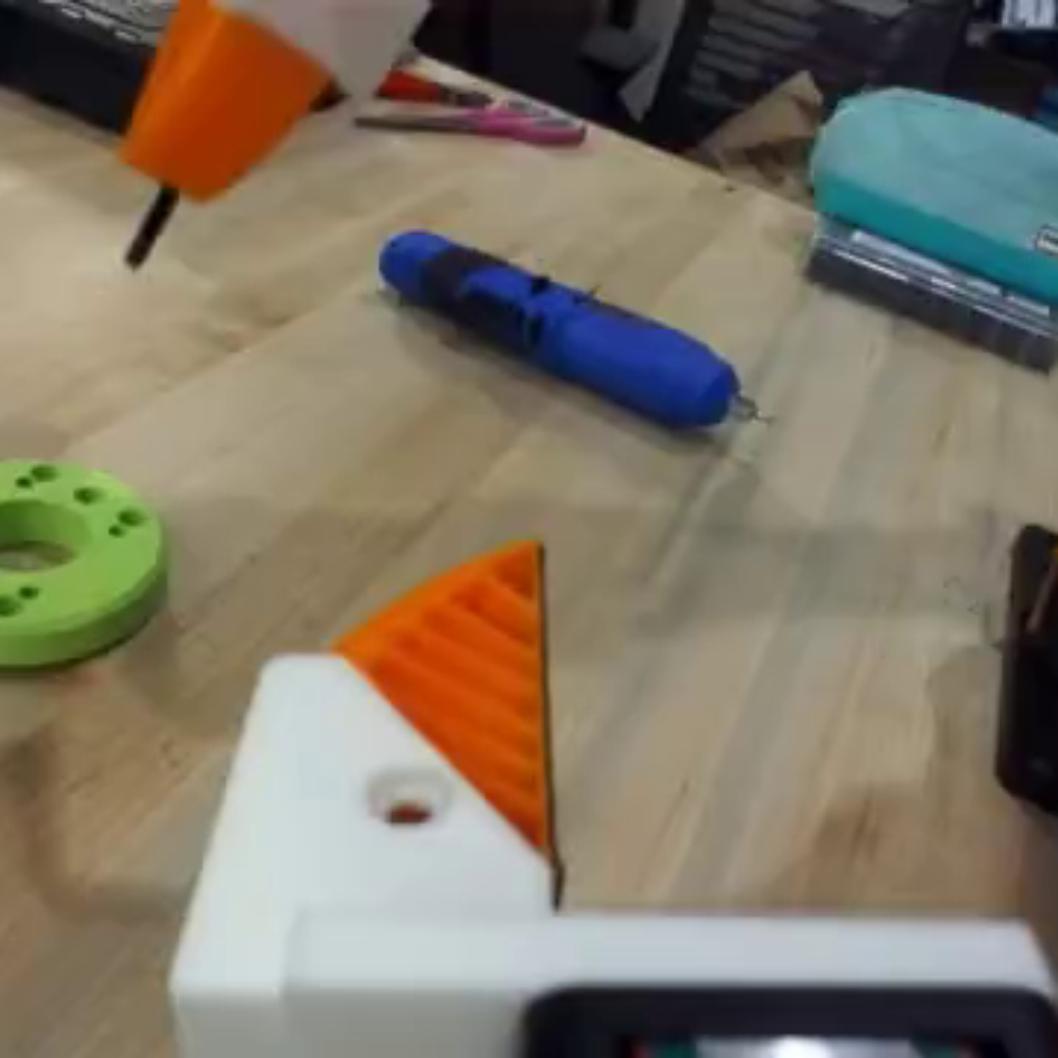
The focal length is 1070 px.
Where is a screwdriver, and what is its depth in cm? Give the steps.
Location: (586, 339)
Endpoints: (388, 246), (758, 419)
Size in the image = √((758 − 388)² + (419 − 246)²) = 408 px
Physical size ≈ 22.4 cm
Depth = focal length × physical size / size in the image = 1070 × 22.4 / 408 = 58.7 cm
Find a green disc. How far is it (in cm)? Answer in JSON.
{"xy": [16, 553], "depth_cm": 37.6}
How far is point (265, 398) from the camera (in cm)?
49.1
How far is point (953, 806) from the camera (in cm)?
39.8
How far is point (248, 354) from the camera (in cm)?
51.6
